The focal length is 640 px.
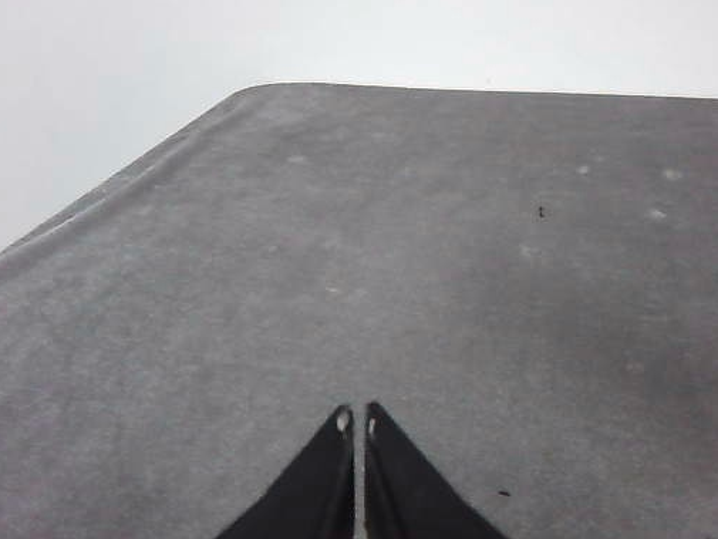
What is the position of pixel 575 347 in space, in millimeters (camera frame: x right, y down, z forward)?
(109, 40, 327)

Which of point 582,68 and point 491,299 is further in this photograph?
point 582,68

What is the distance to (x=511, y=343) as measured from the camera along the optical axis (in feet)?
1.093

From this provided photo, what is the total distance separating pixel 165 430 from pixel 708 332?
27.3 cm

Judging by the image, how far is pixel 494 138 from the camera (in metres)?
0.586

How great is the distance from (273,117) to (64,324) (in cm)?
37.5

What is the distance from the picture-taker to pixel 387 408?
0.297 meters

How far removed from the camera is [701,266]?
385 millimetres

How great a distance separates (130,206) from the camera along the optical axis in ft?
1.619

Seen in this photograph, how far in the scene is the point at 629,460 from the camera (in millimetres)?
266

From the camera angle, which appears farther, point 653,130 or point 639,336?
point 653,130

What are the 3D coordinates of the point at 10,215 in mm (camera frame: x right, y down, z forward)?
(-490, -76, 913)

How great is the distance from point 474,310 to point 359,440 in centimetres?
11.4

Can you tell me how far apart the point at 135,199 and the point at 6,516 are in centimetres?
29.4

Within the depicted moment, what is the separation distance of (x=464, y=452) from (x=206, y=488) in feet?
0.353

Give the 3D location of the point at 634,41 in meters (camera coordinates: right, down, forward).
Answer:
(0.270, -0.223, 0.635)

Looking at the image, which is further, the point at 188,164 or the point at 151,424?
the point at 188,164

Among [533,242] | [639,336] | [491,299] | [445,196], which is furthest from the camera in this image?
[445,196]

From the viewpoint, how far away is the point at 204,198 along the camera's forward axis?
0.503m

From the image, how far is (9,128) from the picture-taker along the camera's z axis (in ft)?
2.771

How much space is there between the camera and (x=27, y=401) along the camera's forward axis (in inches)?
12.33

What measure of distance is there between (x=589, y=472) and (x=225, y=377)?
0.565ft

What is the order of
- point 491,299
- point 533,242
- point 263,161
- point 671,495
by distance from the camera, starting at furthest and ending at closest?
point 263,161 > point 533,242 > point 491,299 > point 671,495
